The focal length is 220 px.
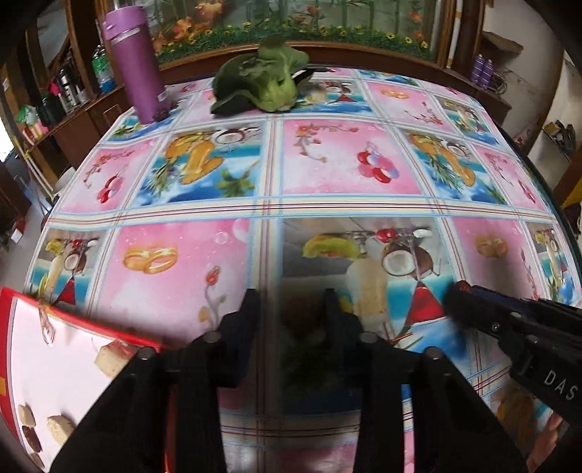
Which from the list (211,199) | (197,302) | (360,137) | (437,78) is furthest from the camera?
(437,78)

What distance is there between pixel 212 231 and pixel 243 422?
12.8cm

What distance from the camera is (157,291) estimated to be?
0.431 feet

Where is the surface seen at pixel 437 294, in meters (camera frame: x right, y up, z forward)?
(0.101, -0.037, 0.124)

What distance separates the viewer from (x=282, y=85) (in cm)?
21.8

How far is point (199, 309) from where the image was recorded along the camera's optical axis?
12.5 cm

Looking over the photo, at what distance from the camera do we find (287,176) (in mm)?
184

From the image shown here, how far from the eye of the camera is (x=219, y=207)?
167 mm

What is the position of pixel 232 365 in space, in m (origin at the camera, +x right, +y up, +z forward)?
(-0.022, -0.049, 0.075)

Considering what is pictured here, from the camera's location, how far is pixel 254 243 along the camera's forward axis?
14.9 centimetres

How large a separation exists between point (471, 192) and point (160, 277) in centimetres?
29.8

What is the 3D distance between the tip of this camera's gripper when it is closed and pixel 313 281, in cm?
1.8

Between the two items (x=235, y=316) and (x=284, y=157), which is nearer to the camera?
(x=235, y=316)

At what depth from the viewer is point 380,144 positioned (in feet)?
0.693

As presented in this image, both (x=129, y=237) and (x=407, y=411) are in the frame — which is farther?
(x=129, y=237)

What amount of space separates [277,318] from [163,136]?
272mm

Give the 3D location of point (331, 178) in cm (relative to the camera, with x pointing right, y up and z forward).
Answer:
(3.6, 5.1, 18.1)

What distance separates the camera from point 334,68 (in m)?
0.333

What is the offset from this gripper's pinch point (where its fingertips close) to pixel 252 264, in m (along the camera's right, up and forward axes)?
(-0.023, 0.019, 0.011)

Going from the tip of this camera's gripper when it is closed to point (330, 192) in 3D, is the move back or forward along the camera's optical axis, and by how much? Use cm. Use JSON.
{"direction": "forward", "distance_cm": 4.2}

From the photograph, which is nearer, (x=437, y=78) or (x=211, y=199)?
(x=211, y=199)

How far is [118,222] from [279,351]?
0.181 meters

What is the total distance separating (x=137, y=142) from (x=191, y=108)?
0.100 meters

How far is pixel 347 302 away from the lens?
126 mm

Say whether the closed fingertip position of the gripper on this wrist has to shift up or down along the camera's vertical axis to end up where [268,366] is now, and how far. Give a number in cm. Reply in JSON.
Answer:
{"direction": "down", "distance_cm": 3.4}

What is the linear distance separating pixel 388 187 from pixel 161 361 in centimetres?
19.7

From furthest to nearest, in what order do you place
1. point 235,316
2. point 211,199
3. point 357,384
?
point 211,199, point 235,316, point 357,384
